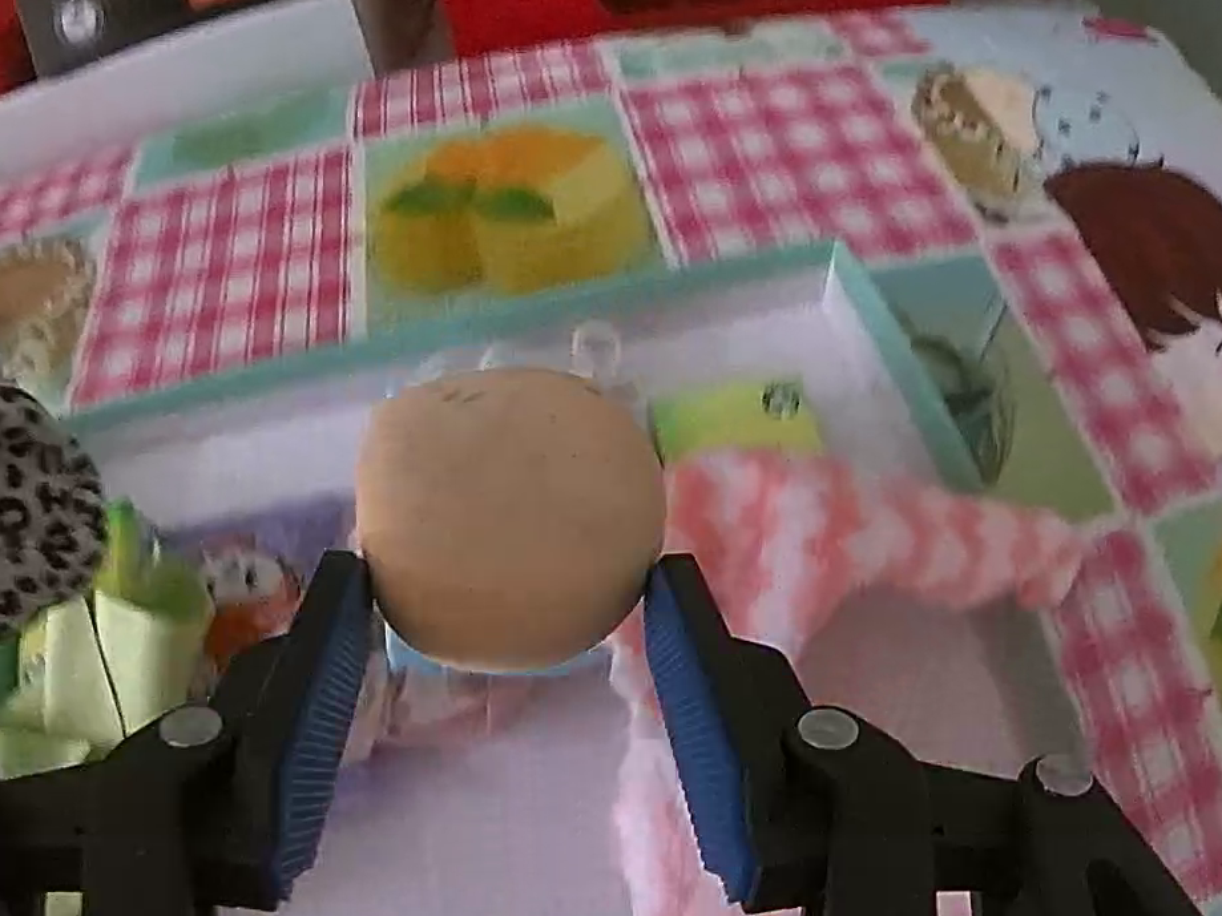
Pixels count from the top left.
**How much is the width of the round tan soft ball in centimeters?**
4.4 cm.

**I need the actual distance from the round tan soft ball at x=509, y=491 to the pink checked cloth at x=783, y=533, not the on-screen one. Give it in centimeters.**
6.3 cm.

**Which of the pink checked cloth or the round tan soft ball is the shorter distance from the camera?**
The round tan soft ball.

